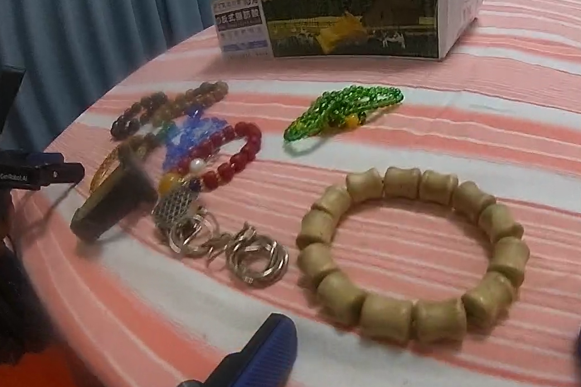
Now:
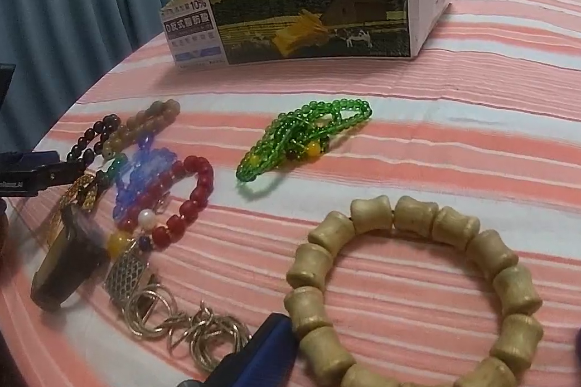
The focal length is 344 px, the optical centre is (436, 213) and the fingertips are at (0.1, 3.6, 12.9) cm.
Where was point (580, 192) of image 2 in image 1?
[578, 164]
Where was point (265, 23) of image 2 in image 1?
[310, 21]
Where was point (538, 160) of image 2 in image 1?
[544, 139]
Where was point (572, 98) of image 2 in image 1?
[579, 97]
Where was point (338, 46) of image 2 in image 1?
[375, 46]
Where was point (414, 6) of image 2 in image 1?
[443, 14]
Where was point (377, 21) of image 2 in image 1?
[410, 25]
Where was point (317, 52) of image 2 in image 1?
[356, 50]
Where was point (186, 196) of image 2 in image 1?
[235, 151]
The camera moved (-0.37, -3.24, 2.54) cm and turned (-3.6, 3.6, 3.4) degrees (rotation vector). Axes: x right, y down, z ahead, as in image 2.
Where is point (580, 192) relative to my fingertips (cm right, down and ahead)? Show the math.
Match in image 1: (578, 164)
Lens distortion: small
Without the rotation = (578, 164) rotated by (3.6, -3.6, -3.4) degrees = (551, 135)
Shift in y = 135 - 192 = -57 px
Pixels from centre = 135 - 213 = -78 px
Depth = (focal length · move down - pixels from centre · move ahead) / shift = (344 · (-3.24) - (-78) · 2.54) / (-57) = (-1114.56 - (-198.12)) / (-57) = -916.44 / (-57) = 16.1 cm
Right of the camera ≈ 7.1 cm
Down from the camera ≈ -1.1 cm
From the fingertips = (right, down, depth) - fingertips = (7.1, -1.1, 16.1) - (0.1, 3.6, 12.9) = (7.0, -4.7, 3.2) cm
Would the fingertips close on that exact spot? no
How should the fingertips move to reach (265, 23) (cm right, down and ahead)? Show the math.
Match in image 1: (310, 21)
Lens distortion: too large to triangulate
Estimated depth ≈ 22.8 cm
Right of the camera ≈ -14.3 cm
Down from the camera ≈ -15.9 cm
From the fingertips = (right, down, depth) - fingertips = (-14.3, -15.9, 22.8) - (0.1, 3.6, 12.9) = (-14.4, -19.5, 9.9) cm
Would the fingertips close on that exact spot? no
